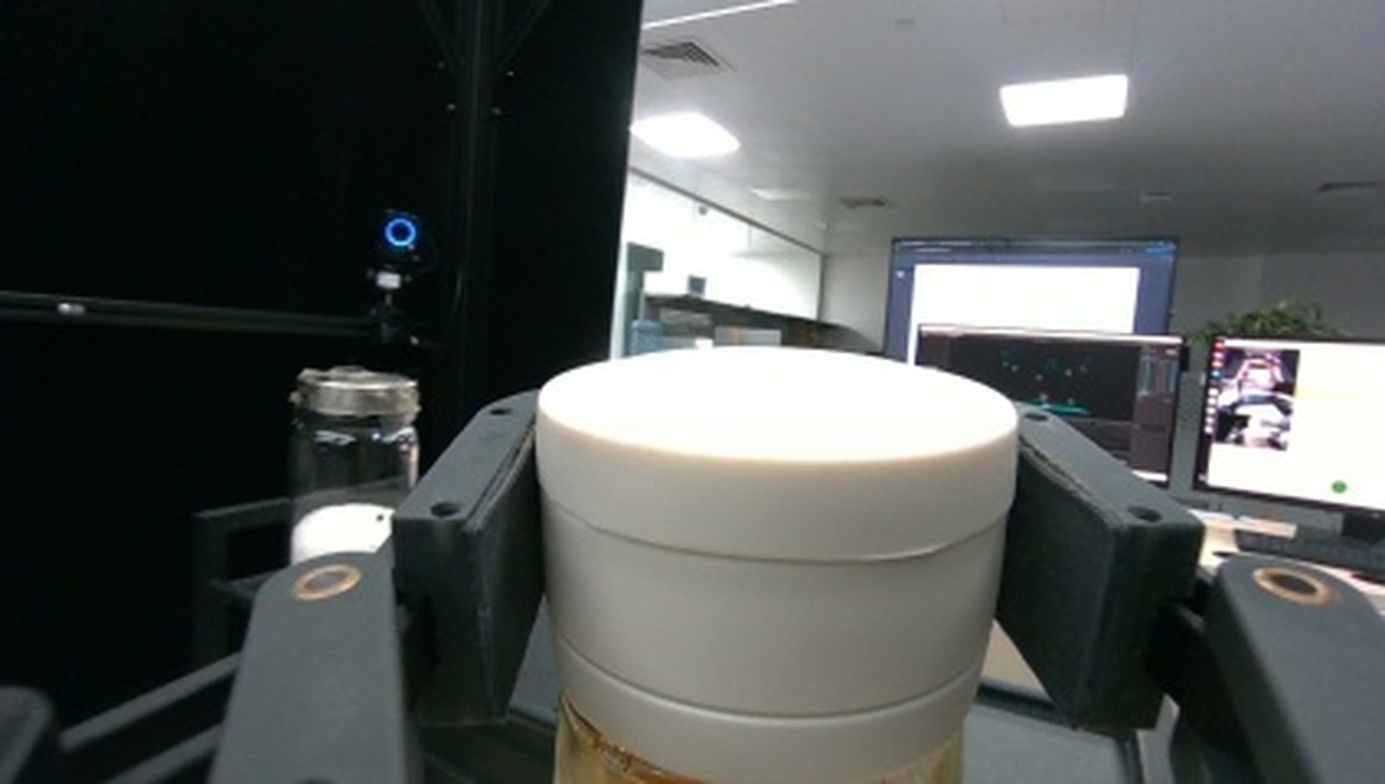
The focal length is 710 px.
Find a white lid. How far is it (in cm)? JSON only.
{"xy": [779, 504], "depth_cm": 6.6}
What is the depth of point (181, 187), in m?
1.021
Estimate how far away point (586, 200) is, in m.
1.568
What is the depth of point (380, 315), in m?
1.302
